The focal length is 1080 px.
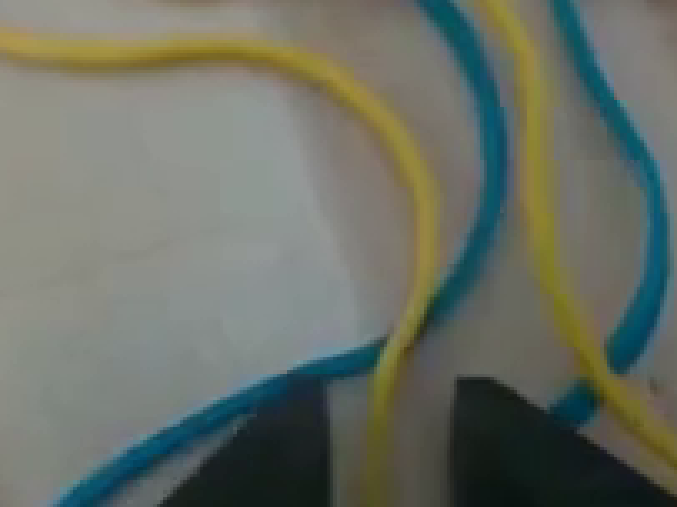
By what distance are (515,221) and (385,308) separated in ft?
0.06

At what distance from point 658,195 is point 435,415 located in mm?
34

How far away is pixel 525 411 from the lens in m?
0.10

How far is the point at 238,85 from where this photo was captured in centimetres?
11.5

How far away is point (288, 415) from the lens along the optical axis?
0.10 metres

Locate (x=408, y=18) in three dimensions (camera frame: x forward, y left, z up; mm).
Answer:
(119, -8, 26)

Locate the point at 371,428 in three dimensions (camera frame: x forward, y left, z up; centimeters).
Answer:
(10.7, -0.3, -1.7)

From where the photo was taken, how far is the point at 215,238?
0.11 meters

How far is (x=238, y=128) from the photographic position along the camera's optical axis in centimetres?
11.4

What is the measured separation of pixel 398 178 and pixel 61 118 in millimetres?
36

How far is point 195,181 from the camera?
0.369 feet

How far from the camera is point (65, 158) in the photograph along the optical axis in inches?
4.40

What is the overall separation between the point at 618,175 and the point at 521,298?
0.02 metres

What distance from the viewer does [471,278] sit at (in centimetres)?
11.2
